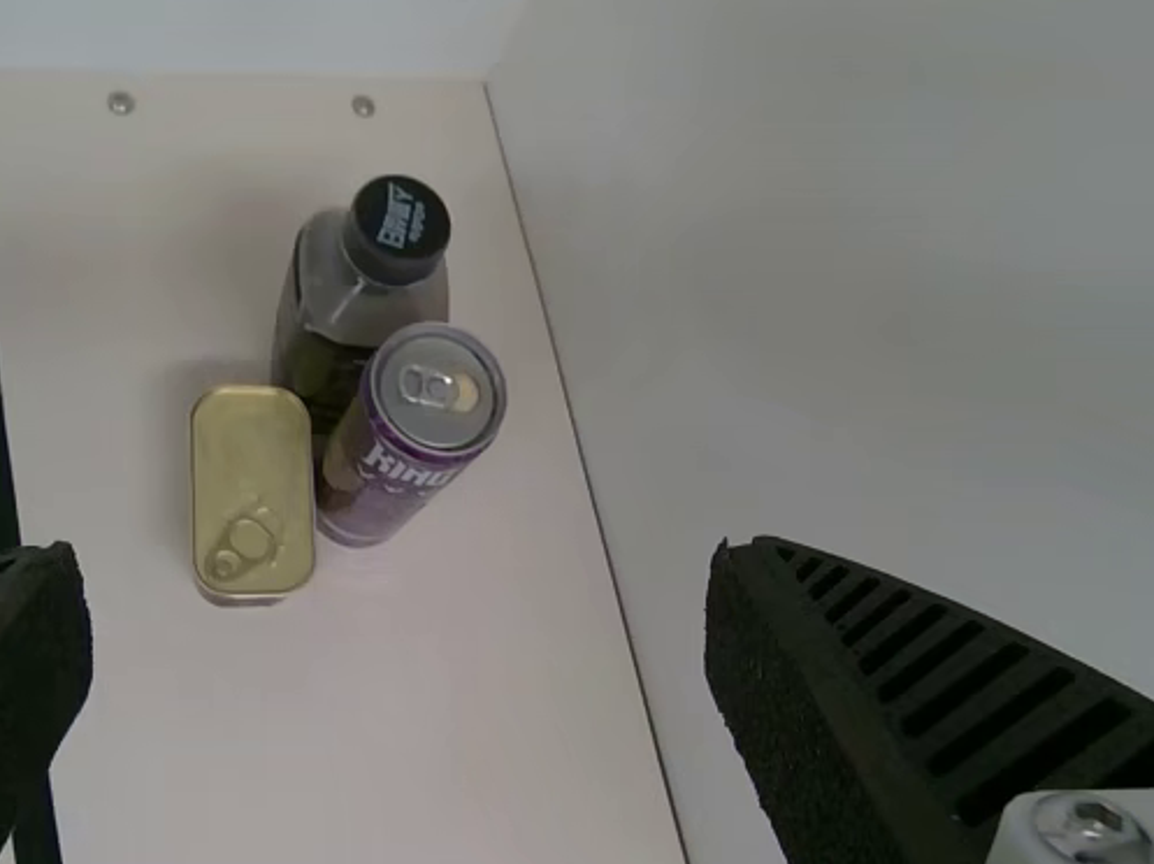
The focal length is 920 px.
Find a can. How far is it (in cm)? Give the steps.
Location: (423, 416)
Endpoints: (359, 395), (448, 484)
Apparent span = √((448 − 359)² + (484 − 395)²) = 126 px
Actual span ≈ 5.0 cm
Distance from the camera = focal length × actual span ÷ apparent span = 920 × 5.0 ÷ 126 = 36.5 cm
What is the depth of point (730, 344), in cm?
41.3
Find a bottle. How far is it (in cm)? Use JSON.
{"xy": [365, 277], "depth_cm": 35.7}
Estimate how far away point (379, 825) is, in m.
0.44
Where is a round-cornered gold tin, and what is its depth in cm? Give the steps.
Location: (254, 433)
Endpoints: (250, 386), (255, 601)
Apparent span = √((255 − 250)² + (601 − 386)²) = 215 px
Actual span ≈ 10.2 cm
Distance from the camera = focal length × actual span ÷ apparent span = 920 × 10.2 ÷ 215 = 43.6 cm
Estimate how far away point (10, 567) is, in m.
0.10
